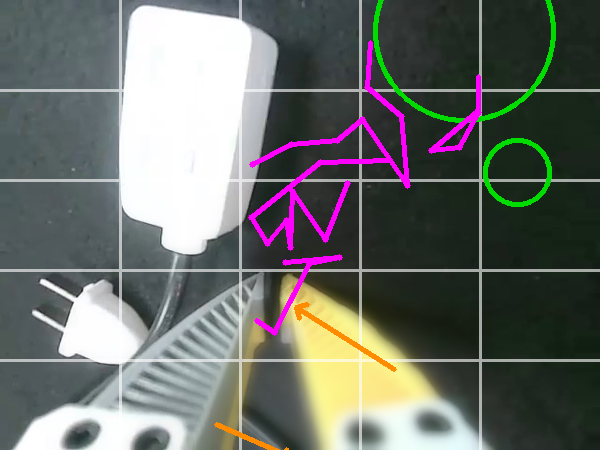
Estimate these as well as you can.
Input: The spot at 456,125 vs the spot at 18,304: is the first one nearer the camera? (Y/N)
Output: Y
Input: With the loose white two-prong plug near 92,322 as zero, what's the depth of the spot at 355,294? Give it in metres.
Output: -0.024 m, approximately.
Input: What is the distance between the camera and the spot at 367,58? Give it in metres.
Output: 0.108 m from the camera.
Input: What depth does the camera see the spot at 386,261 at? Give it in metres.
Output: Approximately 0.122 m.
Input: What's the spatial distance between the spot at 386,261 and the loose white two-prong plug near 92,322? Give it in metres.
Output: It's about 0.104 m.
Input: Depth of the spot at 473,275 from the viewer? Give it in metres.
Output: 0.118 m from the camera.
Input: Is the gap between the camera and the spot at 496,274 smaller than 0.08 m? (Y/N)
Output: N
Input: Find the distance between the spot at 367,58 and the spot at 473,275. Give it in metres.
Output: Around 0.065 m.
